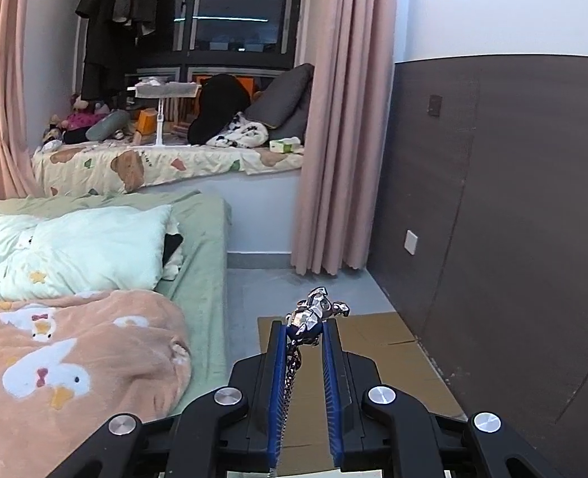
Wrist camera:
Query: Is the distance from the camera to pixel (407, 204) smaller than the distance from the camera to pixel (33, 280)? True or false?
Result: false
Query: How far is pixel (538, 71) located from pixel (33, 280)? No need to be exact.
Result: It's about 152 cm.
Query: Say the depth of pixel (339, 286). No need to be exact.
Result: Somewhere near 185 cm.
Query: Please compare pixel (453, 238) and pixel (207, 305) and say which is nearer to the camera.
Result: Closer: pixel (207, 305)
Query: Which lies at the greater depth: pixel (538, 71) or pixel (307, 476)?
Result: Looks like pixel (538, 71).
Query: Measure how far pixel (207, 305) and pixel (307, 476) are from each other. No need to be exact.
Result: Best guess: 51 cm.
Query: How far would I have to move to get from pixel (339, 286) to pixel (453, 238) in a straight line? No need to be exact.
Result: About 77 cm.
